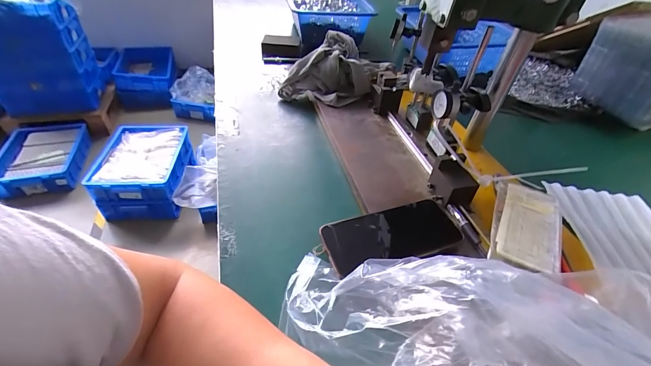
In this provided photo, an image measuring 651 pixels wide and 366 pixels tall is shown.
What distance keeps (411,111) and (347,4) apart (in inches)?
18.81

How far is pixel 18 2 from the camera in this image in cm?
161.8

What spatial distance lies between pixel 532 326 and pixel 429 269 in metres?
0.11

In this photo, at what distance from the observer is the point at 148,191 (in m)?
1.30

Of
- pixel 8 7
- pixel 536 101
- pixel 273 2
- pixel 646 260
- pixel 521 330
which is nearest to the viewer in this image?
pixel 521 330

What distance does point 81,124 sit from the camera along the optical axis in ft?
6.01

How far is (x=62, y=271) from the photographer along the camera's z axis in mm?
202

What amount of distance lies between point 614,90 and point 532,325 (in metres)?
0.59

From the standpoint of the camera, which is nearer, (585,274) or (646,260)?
(585,274)

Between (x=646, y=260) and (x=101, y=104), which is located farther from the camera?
(x=101, y=104)

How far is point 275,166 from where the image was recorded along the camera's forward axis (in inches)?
20.58

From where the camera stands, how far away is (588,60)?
0.65 m

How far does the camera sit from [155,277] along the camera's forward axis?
283mm

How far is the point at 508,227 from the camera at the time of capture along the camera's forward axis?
1.246 ft

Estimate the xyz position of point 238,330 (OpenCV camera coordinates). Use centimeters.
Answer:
(-6.9, 11.6, 25.7)

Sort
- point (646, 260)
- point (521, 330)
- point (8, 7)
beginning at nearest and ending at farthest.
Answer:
1. point (521, 330)
2. point (646, 260)
3. point (8, 7)

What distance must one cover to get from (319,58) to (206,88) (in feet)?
5.33

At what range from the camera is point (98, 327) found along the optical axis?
213 mm

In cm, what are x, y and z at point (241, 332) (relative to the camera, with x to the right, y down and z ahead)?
(-6.6, 11.7, 25.6)

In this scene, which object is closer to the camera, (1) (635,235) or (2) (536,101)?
(1) (635,235)

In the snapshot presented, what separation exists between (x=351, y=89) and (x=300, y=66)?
4.39 inches

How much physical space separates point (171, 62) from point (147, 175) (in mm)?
1585

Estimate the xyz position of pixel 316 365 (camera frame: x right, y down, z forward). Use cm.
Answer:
(-0.7, 13.3, 23.9)
